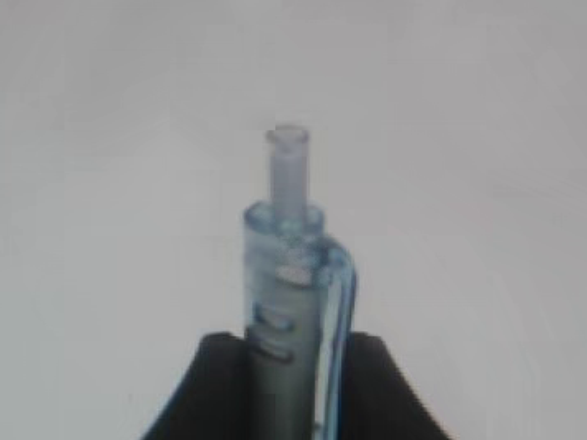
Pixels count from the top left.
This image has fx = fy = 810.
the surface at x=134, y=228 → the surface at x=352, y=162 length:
0.089 metres
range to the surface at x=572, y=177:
0.326 metres
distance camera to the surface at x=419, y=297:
0.302 metres
